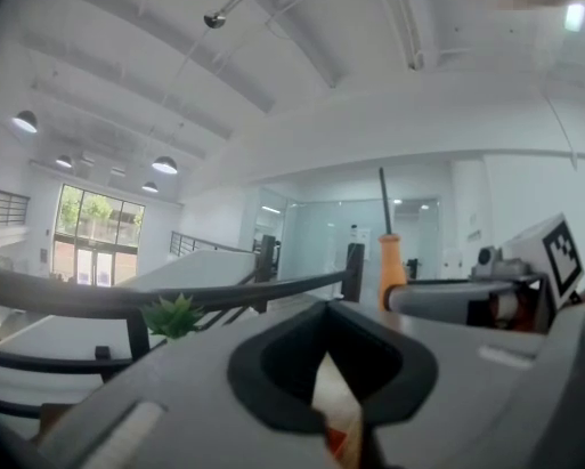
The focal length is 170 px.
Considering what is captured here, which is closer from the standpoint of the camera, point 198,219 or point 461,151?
point 461,151

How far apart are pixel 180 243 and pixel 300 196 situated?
4.245m

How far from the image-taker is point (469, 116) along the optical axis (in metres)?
0.887

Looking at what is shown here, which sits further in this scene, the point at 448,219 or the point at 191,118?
the point at 191,118

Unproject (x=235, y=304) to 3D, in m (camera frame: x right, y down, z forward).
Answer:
(-0.218, 0.263, 0.632)

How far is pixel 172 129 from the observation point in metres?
3.614

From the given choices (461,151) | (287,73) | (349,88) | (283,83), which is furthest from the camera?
(283,83)

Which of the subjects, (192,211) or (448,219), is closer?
(448,219)

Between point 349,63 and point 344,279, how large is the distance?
2826mm

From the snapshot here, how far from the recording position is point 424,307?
0.318 feet

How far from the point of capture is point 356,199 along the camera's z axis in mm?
3708

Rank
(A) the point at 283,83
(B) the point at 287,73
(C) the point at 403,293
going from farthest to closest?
(A) the point at 283,83 > (B) the point at 287,73 > (C) the point at 403,293

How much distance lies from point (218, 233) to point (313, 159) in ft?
9.892

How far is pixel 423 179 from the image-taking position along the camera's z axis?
275.2 centimetres

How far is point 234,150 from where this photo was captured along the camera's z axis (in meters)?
3.714

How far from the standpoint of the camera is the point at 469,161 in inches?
54.82

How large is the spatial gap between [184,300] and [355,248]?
5.205ft

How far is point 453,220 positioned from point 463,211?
68.9 centimetres

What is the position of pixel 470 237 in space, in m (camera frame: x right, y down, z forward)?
(2.183, 0.100, 1.467)

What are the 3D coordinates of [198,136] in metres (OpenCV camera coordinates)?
(-2.557, -2.506, 3.946)

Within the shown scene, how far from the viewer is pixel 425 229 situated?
3.053 meters

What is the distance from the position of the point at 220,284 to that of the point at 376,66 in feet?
12.019

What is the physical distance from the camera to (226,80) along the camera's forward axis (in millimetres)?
2250
